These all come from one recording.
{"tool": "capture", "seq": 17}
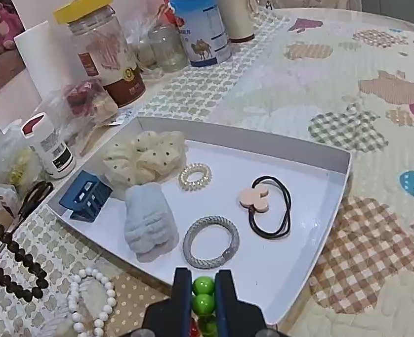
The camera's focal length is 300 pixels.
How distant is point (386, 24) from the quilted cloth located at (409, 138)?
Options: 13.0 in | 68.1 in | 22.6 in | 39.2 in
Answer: 22.6 in
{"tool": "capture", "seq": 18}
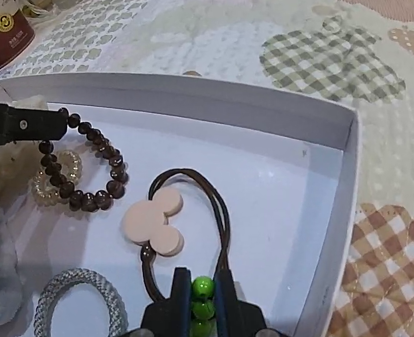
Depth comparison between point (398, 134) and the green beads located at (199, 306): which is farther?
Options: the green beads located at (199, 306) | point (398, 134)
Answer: point (398, 134)
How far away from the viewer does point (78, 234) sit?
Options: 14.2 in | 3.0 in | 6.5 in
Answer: 6.5 in
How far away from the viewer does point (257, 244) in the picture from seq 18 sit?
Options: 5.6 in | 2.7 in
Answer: 5.6 in
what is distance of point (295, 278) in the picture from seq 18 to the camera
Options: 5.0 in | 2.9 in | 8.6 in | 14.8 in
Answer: 5.0 in
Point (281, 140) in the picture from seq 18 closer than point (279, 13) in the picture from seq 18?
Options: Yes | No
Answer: Yes
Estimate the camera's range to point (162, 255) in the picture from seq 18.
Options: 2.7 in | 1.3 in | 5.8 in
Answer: 5.8 in
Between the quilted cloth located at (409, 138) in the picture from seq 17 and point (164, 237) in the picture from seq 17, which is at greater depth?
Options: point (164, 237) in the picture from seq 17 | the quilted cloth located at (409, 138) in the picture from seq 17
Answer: the quilted cloth located at (409, 138) in the picture from seq 17
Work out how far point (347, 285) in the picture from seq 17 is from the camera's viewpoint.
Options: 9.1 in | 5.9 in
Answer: 9.1 in
